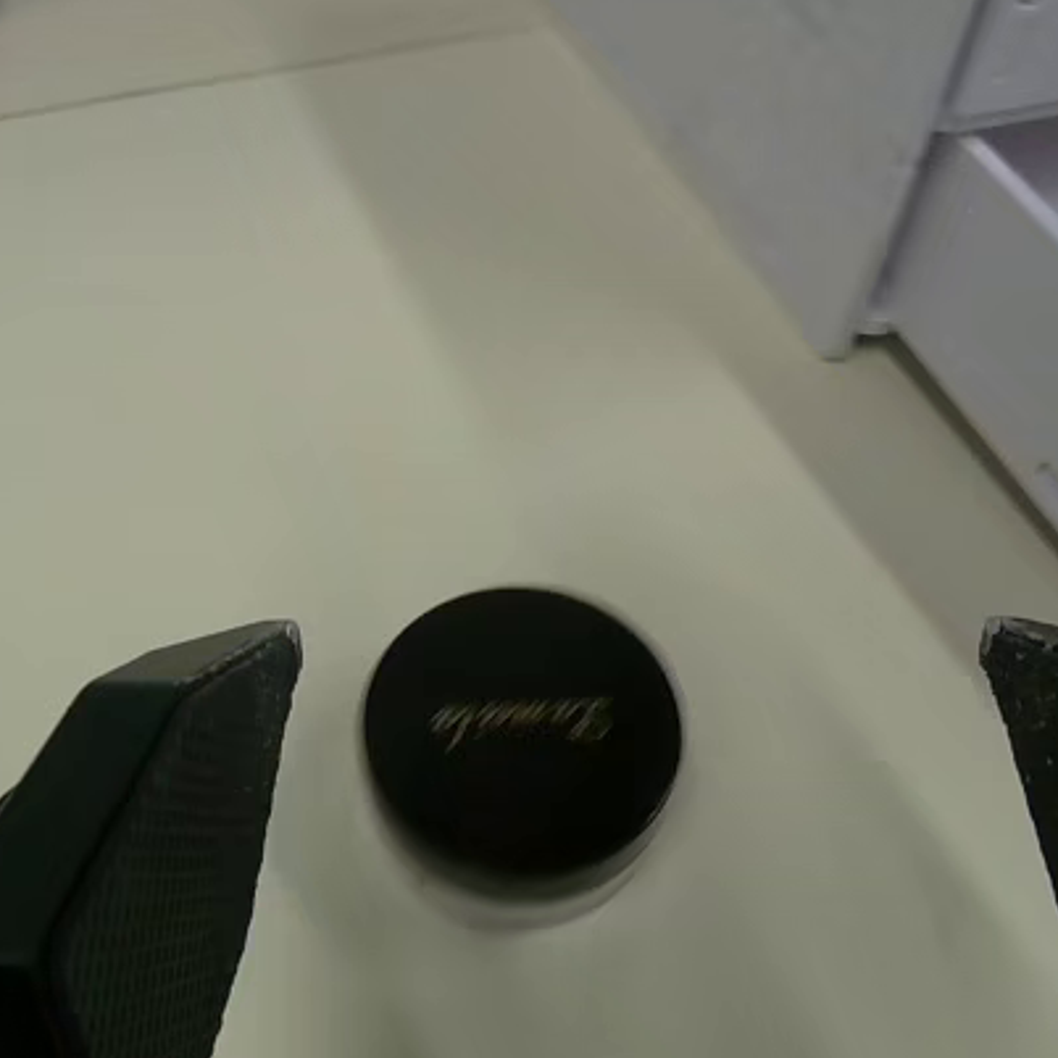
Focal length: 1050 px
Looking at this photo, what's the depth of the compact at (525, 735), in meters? 0.163 meters.
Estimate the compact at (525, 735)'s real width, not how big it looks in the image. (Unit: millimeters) 49 millimeters.
